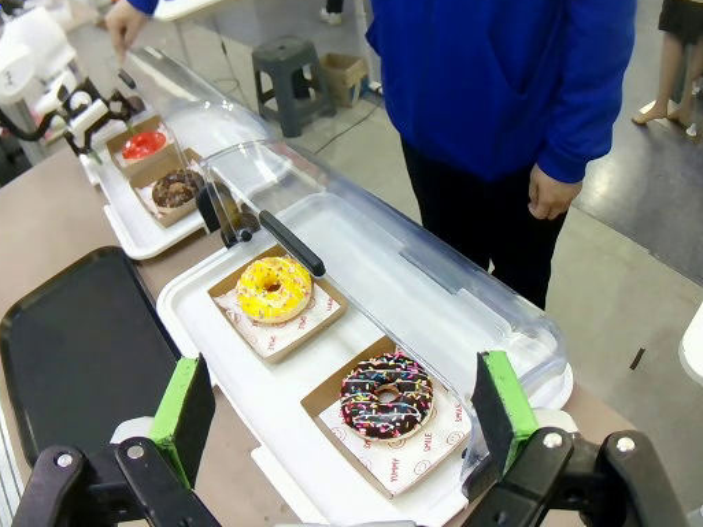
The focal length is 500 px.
the yellow donut near (274, 288) aperture needed: 95 mm
gripper opening for the dark sprinkled donut near (378, 420): 90 mm
the yellow donut near (274, 288) camera range: 608 mm
